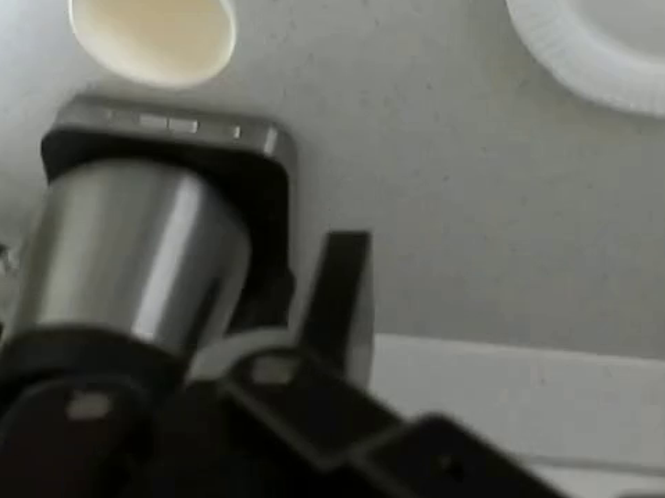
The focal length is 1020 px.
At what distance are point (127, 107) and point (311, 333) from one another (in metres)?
0.649

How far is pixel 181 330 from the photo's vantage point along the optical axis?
0.694 meters

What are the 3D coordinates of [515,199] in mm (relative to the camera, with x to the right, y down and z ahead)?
(143, -39, 780)

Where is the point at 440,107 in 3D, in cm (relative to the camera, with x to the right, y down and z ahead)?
(7.7, -10.1, 71.6)

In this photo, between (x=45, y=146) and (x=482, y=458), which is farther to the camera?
(x=45, y=146)

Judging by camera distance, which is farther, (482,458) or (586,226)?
(586,226)

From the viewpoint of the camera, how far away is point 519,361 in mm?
933

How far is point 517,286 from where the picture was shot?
2.837ft

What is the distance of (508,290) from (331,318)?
0.757 metres

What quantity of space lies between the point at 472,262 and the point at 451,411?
0.146m

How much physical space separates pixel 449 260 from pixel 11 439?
0.753 metres

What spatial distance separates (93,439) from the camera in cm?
10.7

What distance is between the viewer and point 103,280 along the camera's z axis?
684 millimetres

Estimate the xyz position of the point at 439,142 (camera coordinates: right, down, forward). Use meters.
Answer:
(0.079, -0.079, 0.743)

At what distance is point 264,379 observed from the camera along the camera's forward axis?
0.116 metres

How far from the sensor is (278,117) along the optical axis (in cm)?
74.7

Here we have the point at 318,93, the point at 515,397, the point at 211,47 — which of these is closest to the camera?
the point at 211,47

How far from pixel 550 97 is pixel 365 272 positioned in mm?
575

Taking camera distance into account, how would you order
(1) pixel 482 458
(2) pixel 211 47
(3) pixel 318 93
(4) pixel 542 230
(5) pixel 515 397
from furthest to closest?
(5) pixel 515 397, (4) pixel 542 230, (3) pixel 318 93, (2) pixel 211 47, (1) pixel 482 458

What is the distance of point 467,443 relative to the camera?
3.79 inches

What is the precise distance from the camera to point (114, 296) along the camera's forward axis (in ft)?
2.221

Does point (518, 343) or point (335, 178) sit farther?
point (518, 343)

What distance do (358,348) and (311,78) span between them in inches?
23.13
